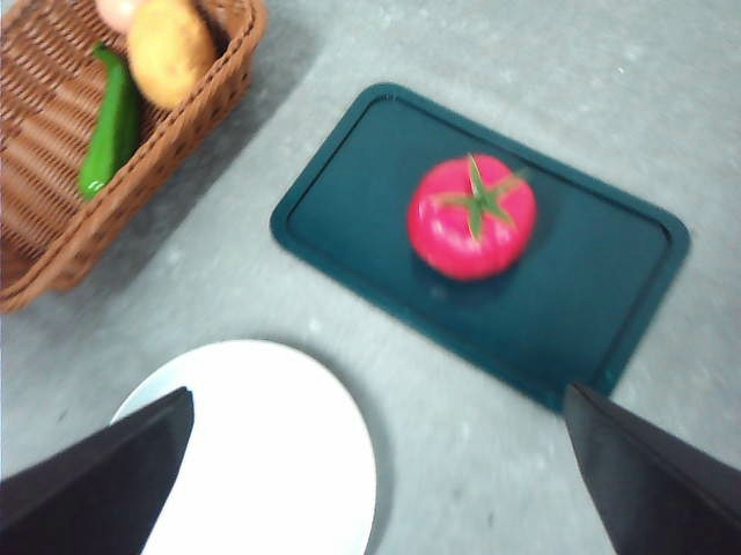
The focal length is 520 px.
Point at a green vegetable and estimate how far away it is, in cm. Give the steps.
Location: (110, 128)
Endpoints: (96, 121), (141, 126)
Size in pixels = sqrt((141 - 96)^2 + (126 - 121)^2) = 45 px
Physical size ≈ 3.3 cm
Depth = focal length * physical size / size in pixels = 520 * 3.3 / 45 = 38.1 cm
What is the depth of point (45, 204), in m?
0.41
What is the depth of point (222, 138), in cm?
42.6
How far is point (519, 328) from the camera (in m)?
0.35
